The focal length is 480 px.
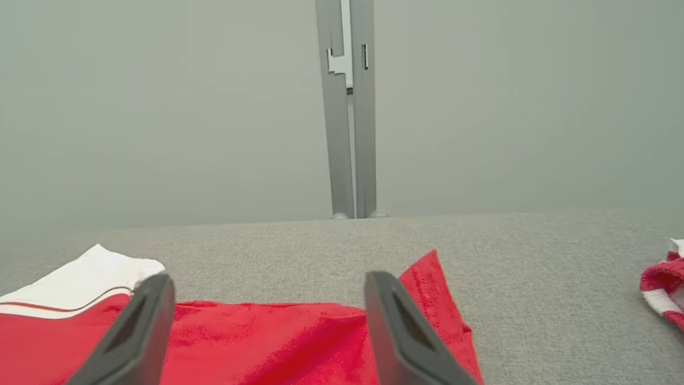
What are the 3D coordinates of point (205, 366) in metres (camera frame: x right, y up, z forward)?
(-0.086, -0.110, 0.285)

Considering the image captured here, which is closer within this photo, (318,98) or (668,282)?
(668,282)

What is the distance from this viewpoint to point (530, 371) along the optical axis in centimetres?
28.7

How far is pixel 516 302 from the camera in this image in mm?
347

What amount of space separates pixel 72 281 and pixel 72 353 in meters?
0.12

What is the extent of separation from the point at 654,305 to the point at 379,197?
51.1 cm

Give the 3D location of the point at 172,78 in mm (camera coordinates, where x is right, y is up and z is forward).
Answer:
(-269, 183, 745)

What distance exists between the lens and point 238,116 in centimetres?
76.7

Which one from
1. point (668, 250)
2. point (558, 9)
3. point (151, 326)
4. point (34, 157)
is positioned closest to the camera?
point (151, 326)

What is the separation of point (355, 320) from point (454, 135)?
0.52 meters

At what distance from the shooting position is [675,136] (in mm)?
761

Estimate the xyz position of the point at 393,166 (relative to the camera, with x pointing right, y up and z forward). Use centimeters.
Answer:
(7.8, 3.9, 79.7)

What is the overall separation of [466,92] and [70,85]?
24.55 inches

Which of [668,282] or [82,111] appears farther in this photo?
[82,111]

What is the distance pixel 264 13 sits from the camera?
713 mm

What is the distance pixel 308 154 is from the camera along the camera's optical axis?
0.79 meters

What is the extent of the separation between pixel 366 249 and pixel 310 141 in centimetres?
37.9

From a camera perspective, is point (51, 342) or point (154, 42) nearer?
point (51, 342)

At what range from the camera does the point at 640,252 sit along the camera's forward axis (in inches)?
16.12

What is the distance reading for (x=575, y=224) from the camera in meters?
0.47

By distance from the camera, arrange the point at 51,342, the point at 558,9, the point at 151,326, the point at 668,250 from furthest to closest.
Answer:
the point at 558,9, the point at 668,250, the point at 51,342, the point at 151,326

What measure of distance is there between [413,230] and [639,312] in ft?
0.61

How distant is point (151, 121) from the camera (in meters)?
0.77
